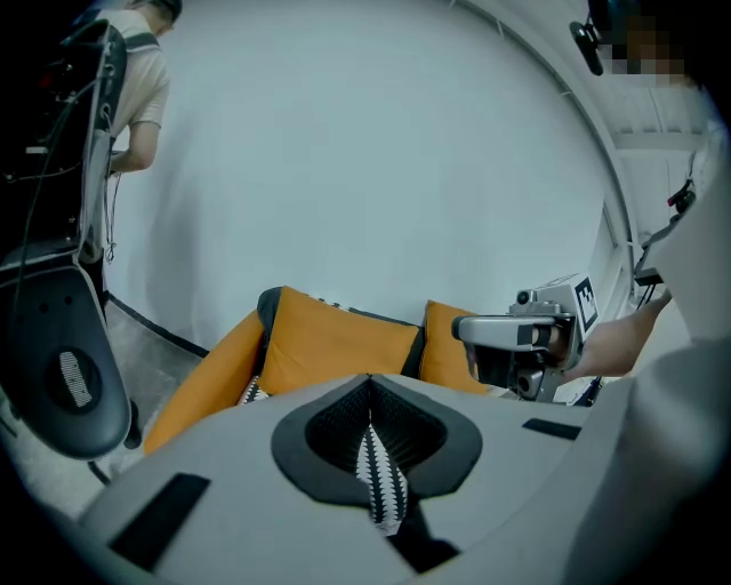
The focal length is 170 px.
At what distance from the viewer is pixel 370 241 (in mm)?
726

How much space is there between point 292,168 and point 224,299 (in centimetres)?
71.3

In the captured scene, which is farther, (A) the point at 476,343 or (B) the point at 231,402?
(B) the point at 231,402

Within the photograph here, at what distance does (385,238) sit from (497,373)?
0.65m

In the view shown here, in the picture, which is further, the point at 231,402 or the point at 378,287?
the point at 378,287

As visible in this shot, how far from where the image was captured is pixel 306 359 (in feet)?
1.74

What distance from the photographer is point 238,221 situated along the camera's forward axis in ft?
2.09

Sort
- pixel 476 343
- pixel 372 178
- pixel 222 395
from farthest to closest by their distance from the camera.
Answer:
1. pixel 372 178
2. pixel 222 395
3. pixel 476 343

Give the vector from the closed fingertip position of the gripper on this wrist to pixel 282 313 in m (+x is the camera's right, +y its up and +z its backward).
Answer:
(-0.300, -0.023, -0.457)

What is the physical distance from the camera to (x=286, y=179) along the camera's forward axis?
608 millimetres

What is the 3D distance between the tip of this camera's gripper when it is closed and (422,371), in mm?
712

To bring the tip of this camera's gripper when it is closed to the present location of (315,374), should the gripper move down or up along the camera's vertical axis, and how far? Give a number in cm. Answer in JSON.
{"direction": "down", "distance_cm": 21.8}

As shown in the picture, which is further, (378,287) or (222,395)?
(378,287)

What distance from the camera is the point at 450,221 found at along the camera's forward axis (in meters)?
0.72

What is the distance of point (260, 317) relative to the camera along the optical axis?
2.055ft

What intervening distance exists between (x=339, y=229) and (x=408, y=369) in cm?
68.4

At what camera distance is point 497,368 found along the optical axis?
17.2cm

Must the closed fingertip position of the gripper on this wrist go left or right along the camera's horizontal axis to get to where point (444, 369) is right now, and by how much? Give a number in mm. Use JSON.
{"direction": "right", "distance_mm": 325}

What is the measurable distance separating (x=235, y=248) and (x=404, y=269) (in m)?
0.79

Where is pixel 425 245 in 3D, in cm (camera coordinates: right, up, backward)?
(27.1, 21.3, -74.8)

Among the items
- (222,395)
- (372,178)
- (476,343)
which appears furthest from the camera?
(372,178)

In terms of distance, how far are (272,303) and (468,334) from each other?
2.245ft

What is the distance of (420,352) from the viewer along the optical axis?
2.427 ft

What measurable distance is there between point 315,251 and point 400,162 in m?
0.53

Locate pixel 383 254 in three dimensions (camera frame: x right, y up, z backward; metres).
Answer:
(0.076, 0.166, -0.746)

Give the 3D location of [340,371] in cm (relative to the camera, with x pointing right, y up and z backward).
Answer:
(-8.3, -26.7, -53.9)

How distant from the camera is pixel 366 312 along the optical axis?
81.1 cm
